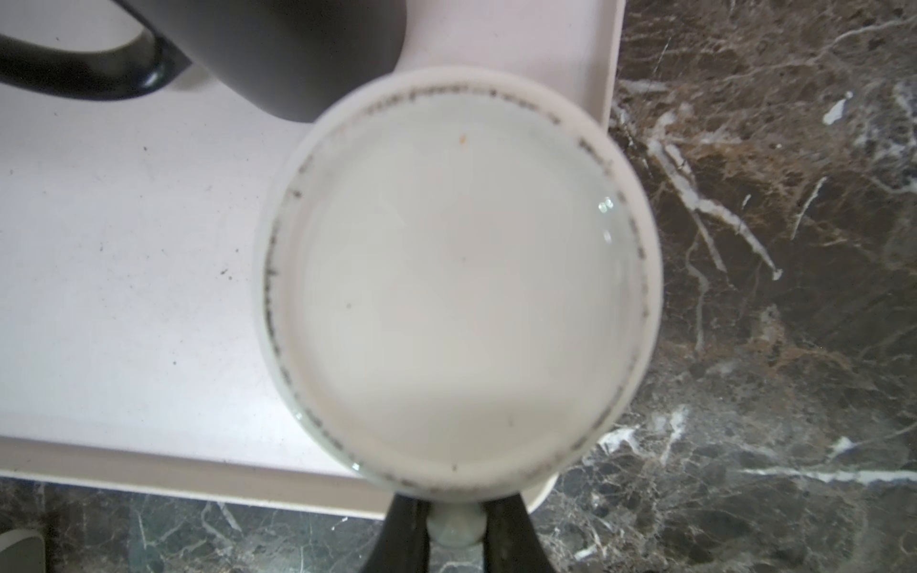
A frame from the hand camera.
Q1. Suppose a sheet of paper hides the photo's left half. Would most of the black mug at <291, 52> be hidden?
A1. Yes.

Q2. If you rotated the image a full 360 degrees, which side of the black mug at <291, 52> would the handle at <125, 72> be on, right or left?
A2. Left.

